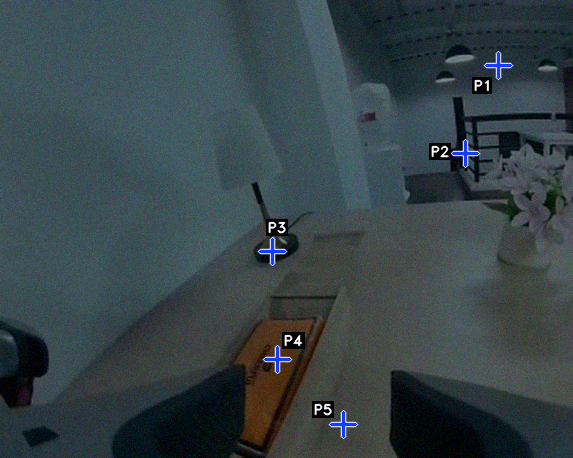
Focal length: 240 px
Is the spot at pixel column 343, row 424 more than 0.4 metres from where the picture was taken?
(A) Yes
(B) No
(B)

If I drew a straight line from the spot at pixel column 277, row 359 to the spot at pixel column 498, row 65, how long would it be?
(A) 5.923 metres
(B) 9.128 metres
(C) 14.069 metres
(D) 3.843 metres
(A)

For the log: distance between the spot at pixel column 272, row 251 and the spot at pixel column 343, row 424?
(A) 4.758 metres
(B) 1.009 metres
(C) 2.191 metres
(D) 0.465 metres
(D)

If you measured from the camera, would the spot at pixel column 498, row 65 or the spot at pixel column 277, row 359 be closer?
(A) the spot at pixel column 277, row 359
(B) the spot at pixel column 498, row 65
(A)

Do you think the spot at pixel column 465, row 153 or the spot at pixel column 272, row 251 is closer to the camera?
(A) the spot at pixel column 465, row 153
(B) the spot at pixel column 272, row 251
(B)

